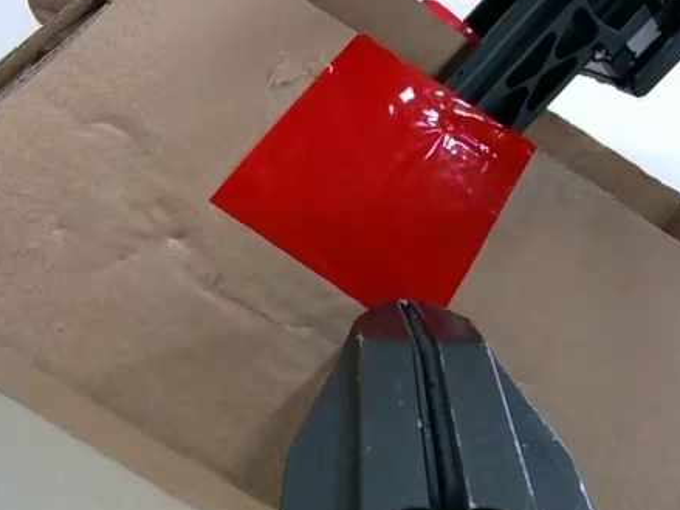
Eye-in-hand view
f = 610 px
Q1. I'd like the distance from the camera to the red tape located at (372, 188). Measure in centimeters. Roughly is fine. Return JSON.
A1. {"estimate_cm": 11}

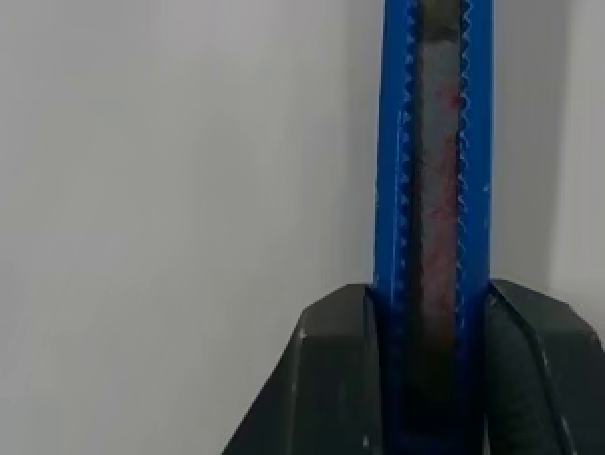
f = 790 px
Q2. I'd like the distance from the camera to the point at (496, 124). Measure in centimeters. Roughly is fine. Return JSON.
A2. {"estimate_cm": 10}

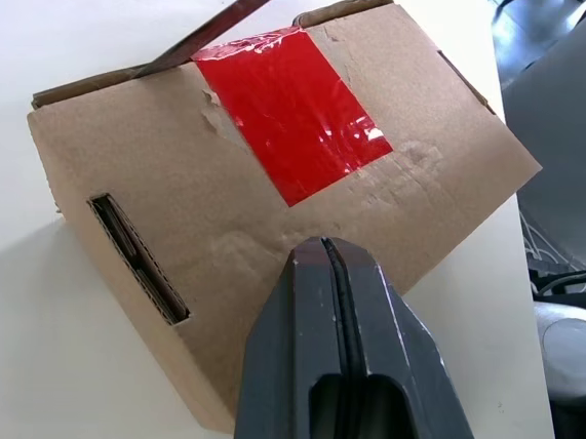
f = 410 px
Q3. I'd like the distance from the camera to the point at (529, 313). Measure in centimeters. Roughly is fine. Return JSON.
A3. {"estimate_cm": 19}

